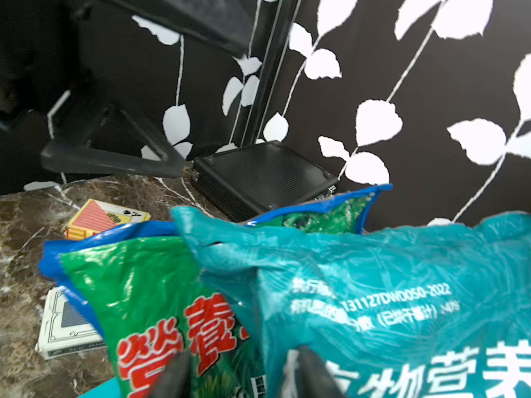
Operator: For the shortest reach from an image edge to the teal bag @ (417, 308), should the arm enter from the left or right edge?
(A) right
(B) left
Robot: A
Operator: Pushing the green fertilizer bag @ (157, 313) leftward: does that bring it nearer the image centre?
(A) yes
(B) no
Robot: B
Operator: If you faced the camera, which of your ears, left or right, would be nearer to the green fertilizer bag @ (157, 313)?
(A) right
(B) left
Robot: A
